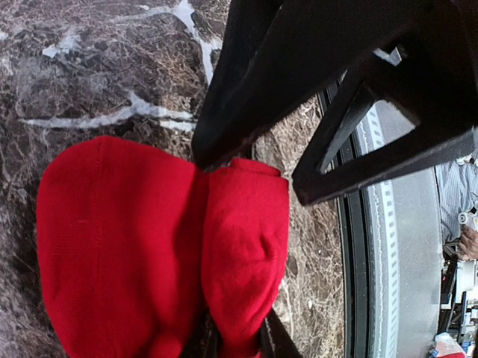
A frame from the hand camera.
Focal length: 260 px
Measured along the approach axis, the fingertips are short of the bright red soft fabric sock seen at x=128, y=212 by 0.8 cm.
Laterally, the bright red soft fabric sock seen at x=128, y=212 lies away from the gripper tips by 3.7 cm to the left.
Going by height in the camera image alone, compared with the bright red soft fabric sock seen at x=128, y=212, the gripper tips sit lower.
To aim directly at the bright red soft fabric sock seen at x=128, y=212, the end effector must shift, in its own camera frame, up.
